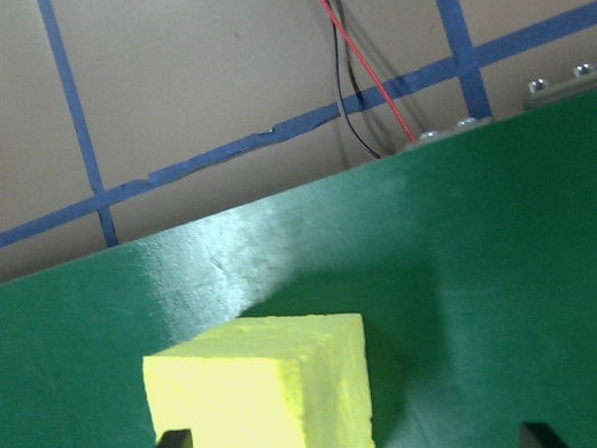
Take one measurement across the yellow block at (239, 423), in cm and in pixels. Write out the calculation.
Actual size ~ 8.0 cm
Edge pixels: (156, 431), (369, 412)
Apparent size = sqrt((369 - 156)**2 + (431 - 412)**2) = 214 px
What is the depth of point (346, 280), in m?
0.211
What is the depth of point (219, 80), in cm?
30.2
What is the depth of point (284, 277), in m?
0.221
